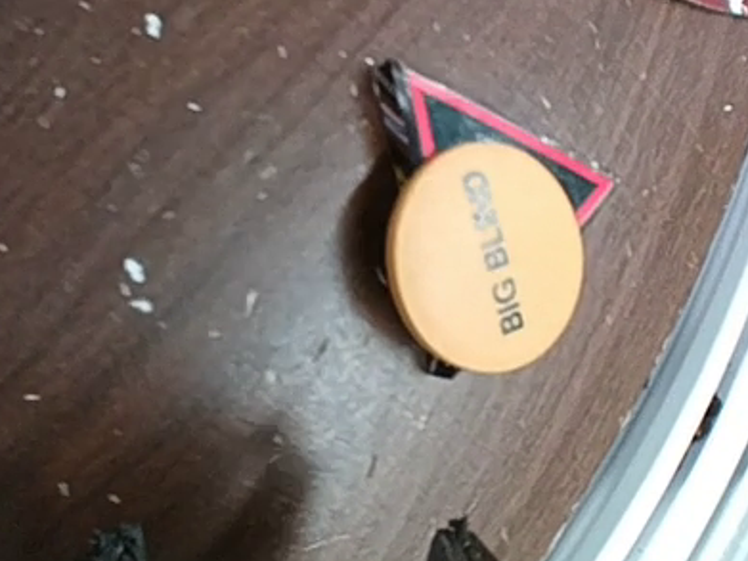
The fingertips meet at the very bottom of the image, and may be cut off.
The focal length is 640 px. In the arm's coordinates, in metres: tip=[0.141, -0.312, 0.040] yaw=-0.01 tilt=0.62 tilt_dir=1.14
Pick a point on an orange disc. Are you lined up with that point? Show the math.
Orange disc: pixel (484, 249)
Spot straight below the gripper: (244, 504)
Offset right in the picture ≈ 0.047 m
Offset up in the picture ≈ 0.052 m
Picture right, in the arm's axes = (cos(yaw), sin(yaw)) = (cos(-0.01), sin(-0.01)) = (1.000, -0.010)
Picture up, in the arm's axes = (-sin(yaw), cos(yaw)) = (0.010, 1.000)
Move = offset right * picture right + offset up * picture up = 0.047 * (1.000, -0.010) + 0.052 * (0.010, 1.000) = (0.048, 0.052) m
Target = tip + move = (0.141, -0.312) + (0.048, 0.052) = (0.189, -0.260) m
Length of the move = sqrt(0.048^2 + 0.052^2) = 0.071 m
Lined up (within 0.02 m)? 0.071 >= 0.02, so no
